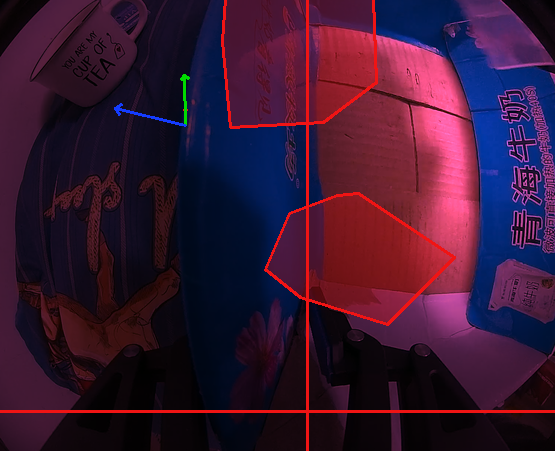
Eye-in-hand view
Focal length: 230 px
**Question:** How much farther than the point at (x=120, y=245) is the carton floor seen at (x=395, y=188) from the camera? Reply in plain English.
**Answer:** 2.6 inches farther.

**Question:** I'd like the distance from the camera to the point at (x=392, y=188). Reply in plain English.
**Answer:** I'd say 16.4 inches.

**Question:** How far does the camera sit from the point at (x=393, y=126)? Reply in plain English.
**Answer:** Estimated at 16.2 inches.

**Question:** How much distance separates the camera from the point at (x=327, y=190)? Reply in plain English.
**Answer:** It's 16.2 inches away.

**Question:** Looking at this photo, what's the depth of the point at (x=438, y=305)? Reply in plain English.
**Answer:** The depth is 16.1 inches.

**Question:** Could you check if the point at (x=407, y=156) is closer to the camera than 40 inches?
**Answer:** Yes.

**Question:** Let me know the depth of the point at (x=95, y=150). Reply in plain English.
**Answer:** Estimated at 13.8 inches.

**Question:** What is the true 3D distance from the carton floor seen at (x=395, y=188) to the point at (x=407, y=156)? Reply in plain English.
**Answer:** ~3.2 inches

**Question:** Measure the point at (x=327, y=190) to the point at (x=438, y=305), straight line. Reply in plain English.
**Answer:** I get 14.9 inches.

